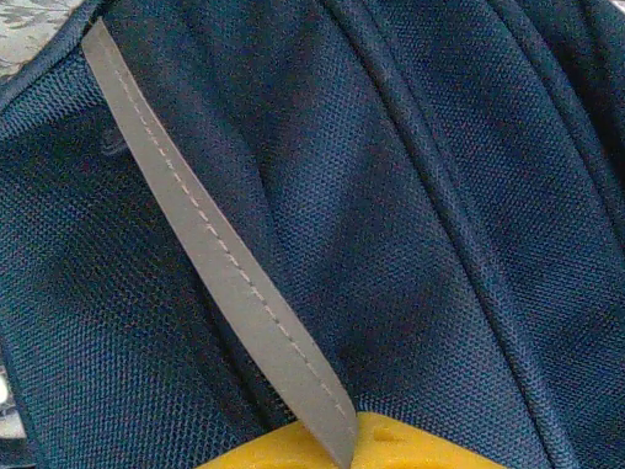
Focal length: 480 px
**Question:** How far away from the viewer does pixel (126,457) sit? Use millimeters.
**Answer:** I'd say 95 millimeters.

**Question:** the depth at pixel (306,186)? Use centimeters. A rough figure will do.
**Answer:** About 10 centimeters from the camera.

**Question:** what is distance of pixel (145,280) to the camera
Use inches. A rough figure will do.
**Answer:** That's 4 inches.

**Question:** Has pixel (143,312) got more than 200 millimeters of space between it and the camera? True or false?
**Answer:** false

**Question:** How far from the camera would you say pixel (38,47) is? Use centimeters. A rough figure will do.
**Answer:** It's 38 centimeters away.

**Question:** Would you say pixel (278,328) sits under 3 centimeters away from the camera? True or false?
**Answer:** false

